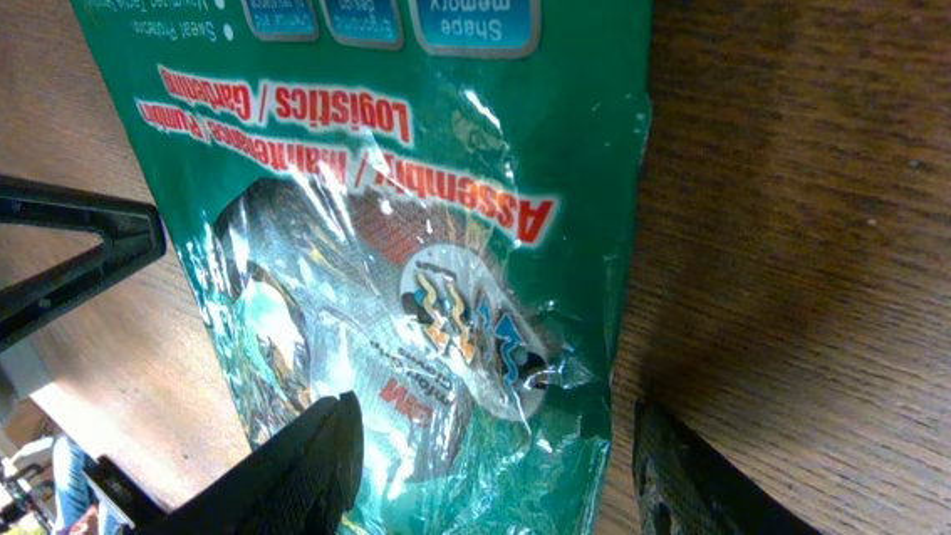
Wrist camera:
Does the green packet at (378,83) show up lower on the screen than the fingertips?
no

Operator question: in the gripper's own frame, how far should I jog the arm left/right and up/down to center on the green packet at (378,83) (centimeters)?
1.6 cm to the left; 5.8 cm up

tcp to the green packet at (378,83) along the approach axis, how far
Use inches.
0.4 in

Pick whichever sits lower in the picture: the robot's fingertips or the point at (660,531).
the point at (660,531)

